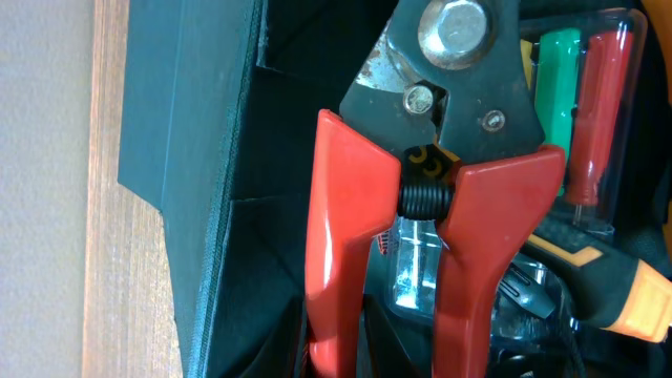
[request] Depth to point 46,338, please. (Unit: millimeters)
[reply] 379
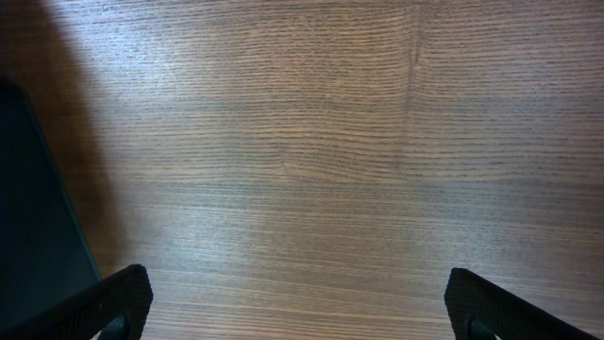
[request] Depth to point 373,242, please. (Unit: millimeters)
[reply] 220
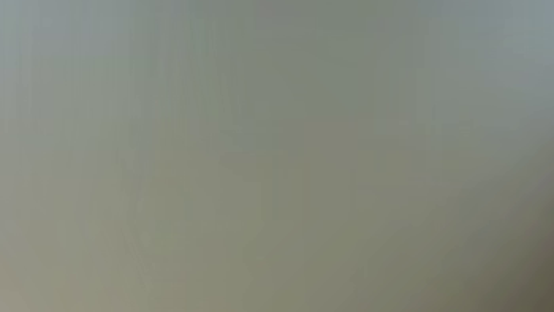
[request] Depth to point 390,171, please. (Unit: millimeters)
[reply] 613
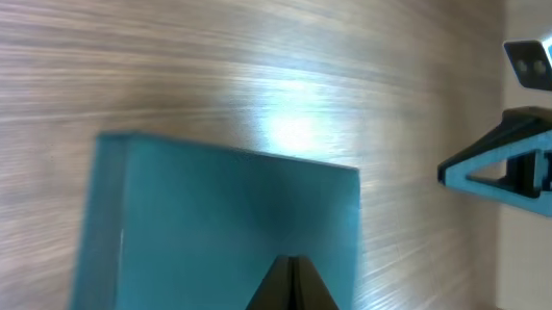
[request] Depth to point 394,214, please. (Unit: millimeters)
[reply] 496
